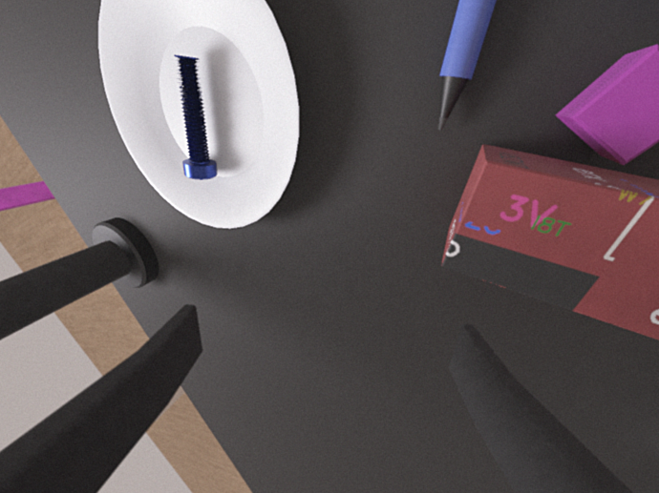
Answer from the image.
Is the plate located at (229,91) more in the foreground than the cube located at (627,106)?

no

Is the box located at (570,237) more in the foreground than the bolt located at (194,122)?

yes

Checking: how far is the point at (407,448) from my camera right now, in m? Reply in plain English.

The distance between the lens and the point at (407,448) is 0.291 m.

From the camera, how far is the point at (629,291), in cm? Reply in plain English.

The estimated depth of the point at (629,291) from the camera is 10.6 cm.

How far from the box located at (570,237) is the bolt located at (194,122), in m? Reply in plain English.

Taking depth into account, the bolt located at (194,122) and the box located at (570,237) are 0.232 m apart.

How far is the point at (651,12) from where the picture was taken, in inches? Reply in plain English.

The point at (651,12) is at a depth of 4.3 in.

